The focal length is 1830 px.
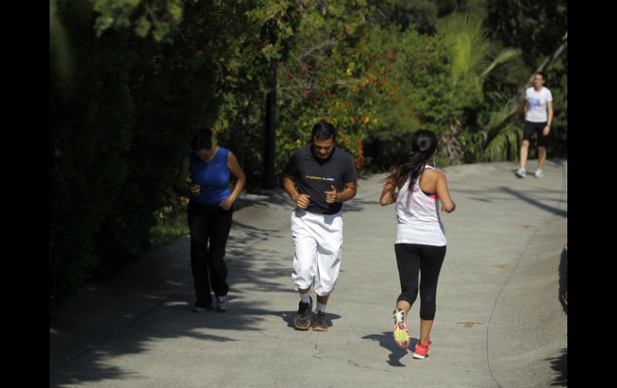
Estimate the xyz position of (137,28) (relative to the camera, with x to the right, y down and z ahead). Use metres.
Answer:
(-0.83, -0.81, 8.87)

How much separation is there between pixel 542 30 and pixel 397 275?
27089 millimetres

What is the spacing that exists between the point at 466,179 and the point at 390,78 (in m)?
2.94

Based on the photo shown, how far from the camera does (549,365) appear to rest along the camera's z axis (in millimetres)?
13601

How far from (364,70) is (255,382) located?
18333 mm

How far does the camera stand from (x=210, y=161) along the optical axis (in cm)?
1607

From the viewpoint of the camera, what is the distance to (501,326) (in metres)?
16.2

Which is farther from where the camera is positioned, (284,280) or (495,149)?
(495,149)

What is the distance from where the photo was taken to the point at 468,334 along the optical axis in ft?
50.9

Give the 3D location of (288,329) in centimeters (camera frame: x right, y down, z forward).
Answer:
(-17, 115, 1551)

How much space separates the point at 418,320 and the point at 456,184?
51.8ft

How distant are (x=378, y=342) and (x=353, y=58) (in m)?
16.1

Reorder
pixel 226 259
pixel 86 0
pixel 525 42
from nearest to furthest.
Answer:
pixel 86 0, pixel 226 259, pixel 525 42

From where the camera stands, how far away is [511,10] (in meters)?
47.2

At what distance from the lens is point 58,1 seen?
11.7m

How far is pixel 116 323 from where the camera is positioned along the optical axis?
15.6 meters

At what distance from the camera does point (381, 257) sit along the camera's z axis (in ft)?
69.5

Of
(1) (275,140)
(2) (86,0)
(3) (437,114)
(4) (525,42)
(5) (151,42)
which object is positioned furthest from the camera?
(4) (525,42)

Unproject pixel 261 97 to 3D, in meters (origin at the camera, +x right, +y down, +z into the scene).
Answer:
(-0.71, -1.48, 27.84)

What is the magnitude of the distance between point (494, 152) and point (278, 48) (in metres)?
20.1

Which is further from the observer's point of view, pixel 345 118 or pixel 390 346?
pixel 345 118

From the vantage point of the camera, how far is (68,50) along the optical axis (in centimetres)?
1204

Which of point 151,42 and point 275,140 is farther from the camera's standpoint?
point 275,140
